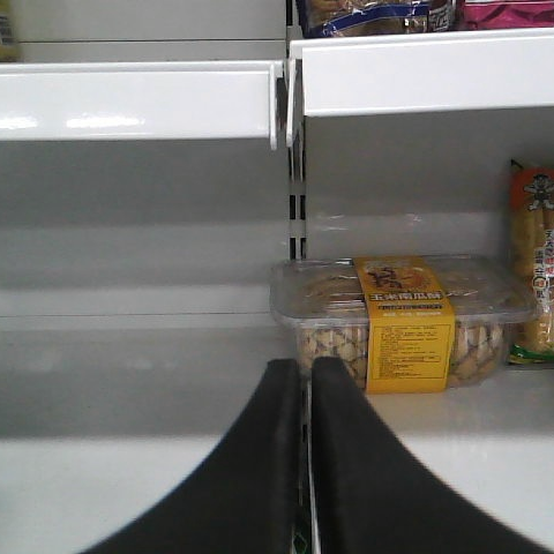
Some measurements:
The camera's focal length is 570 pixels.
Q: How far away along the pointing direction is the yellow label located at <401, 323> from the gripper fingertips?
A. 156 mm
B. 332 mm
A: B
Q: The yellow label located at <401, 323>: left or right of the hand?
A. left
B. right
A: B
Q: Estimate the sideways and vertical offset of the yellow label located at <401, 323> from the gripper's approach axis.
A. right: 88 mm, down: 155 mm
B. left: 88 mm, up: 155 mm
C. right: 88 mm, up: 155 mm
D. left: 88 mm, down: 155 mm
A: A
